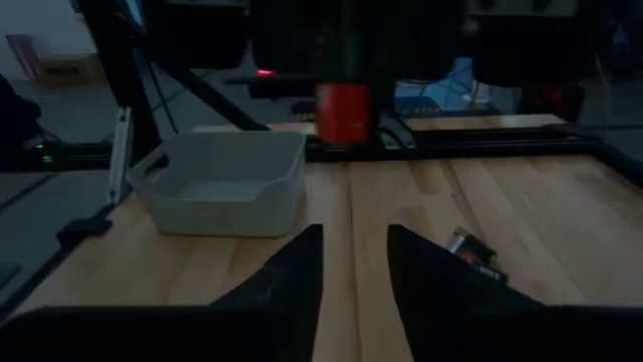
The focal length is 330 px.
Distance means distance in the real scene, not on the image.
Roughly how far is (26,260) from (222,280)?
24.7 centimetres

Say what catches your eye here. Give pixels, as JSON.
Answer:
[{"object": "red battery", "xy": [342, 111]}]

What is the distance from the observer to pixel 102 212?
0.447 m

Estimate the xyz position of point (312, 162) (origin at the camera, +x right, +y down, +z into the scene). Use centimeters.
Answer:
(-1.7, -3.6, 54.9)

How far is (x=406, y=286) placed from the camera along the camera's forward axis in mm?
88

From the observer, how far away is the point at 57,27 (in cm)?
371.8

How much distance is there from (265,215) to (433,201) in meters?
0.220

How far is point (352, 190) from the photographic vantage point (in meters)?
0.468

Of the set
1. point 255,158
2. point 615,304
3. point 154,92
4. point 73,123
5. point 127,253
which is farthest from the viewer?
point 73,123

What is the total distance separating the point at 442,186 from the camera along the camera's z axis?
46.2 cm

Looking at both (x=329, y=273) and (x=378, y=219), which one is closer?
(x=329, y=273)

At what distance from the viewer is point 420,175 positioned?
1.617ft

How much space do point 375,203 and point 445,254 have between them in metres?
0.356

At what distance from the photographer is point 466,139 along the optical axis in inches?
21.92

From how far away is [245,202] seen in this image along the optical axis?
13.94 inches

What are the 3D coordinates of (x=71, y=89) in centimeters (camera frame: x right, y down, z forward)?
(-303.6, -113.2, 390.5)

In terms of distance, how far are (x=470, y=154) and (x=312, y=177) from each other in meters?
0.259

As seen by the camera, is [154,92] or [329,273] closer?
[329,273]
